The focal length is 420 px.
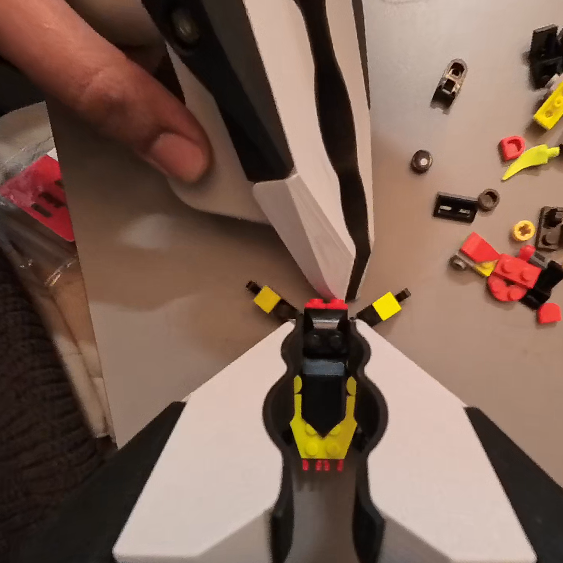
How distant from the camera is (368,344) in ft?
0.37

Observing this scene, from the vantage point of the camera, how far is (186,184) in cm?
15.2

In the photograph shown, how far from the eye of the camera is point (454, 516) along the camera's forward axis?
0.06 m

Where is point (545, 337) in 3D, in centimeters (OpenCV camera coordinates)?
(10.7, 2.3, 15.6)

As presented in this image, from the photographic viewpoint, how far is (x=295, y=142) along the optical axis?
117mm

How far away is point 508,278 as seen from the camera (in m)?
0.15

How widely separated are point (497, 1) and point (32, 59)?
0.16m

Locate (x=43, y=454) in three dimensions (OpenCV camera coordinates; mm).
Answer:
(-94, 70, 167)

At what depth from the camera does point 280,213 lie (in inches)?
5.06

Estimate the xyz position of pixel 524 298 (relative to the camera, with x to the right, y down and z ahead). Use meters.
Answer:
(0.097, 0.008, 0.157)

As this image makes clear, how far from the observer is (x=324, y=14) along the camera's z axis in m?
0.13

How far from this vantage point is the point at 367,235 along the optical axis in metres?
0.15

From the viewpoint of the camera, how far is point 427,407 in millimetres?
87
